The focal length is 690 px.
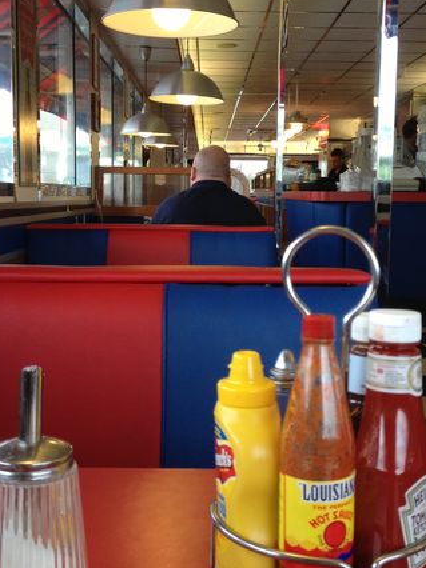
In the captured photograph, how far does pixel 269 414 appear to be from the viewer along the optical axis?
624mm

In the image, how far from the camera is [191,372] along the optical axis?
1375 mm

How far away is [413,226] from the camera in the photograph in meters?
5.55

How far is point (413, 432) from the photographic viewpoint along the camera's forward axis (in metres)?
0.60

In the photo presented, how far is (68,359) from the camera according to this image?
54.5 inches

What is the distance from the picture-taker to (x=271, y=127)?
63.7ft

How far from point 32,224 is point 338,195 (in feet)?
9.43

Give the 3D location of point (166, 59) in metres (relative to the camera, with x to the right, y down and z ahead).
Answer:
(-0.62, -2.99, 9.13)

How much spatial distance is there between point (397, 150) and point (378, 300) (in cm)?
603

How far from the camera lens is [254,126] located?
19481 mm

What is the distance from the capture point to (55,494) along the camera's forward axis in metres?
0.56

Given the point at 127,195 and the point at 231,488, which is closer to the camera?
the point at 231,488

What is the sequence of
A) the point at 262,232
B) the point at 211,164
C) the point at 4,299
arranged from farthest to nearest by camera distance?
the point at 211,164 → the point at 262,232 → the point at 4,299

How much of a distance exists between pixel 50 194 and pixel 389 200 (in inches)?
160

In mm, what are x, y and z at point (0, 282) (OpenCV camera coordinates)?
(-441, -5, 1448)

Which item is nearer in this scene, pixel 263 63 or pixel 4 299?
pixel 4 299

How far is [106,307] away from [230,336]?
256 mm

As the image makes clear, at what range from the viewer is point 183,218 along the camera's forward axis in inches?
155

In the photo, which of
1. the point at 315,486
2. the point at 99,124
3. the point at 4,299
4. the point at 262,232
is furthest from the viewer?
the point at 99,124

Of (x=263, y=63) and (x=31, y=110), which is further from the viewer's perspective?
(x=263, y=63)

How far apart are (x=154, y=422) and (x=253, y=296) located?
12.4 inches

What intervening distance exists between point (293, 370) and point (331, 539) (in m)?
0.17

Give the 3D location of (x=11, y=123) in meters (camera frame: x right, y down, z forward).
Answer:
(-1.23, -0.99, 4.22)
